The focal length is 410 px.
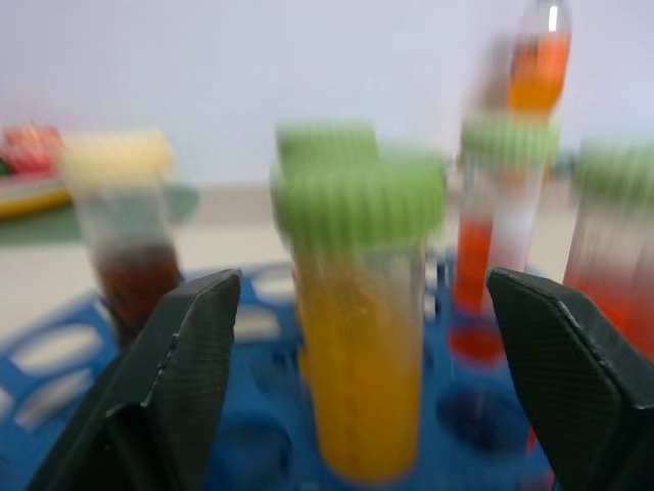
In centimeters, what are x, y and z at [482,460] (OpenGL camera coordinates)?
(4.3, -5.9, -10.9)

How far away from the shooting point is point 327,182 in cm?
8.5

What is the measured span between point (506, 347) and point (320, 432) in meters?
0.056

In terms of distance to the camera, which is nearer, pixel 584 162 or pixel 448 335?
pixel 584 162

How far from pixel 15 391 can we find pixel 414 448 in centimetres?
13.1

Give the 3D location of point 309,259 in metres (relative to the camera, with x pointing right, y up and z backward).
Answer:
(-0.004, -0.003, -0.092)

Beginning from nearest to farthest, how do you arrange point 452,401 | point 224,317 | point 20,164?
point 224,317, point 452,401, point 20,164

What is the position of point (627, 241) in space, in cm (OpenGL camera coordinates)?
(7.3, 0.1, -9.7)

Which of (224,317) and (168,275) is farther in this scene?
(168,275)

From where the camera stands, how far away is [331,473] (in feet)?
0.354

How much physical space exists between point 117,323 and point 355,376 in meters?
0.107

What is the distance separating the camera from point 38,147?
1.572 feet

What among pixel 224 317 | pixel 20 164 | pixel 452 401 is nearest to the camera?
pixel 224 317

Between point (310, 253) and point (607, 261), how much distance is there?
0.075 metres

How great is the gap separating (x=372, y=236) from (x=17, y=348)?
0.512ft

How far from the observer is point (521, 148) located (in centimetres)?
14.6

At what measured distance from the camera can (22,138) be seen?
48.2 cm

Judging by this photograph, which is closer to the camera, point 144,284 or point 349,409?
point 349,409

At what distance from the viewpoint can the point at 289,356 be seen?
15.3cm

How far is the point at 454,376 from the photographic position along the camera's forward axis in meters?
0.138

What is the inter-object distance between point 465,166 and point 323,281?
3.67 inches

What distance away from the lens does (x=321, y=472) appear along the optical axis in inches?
4.24

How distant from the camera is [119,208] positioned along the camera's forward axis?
0.457 feet
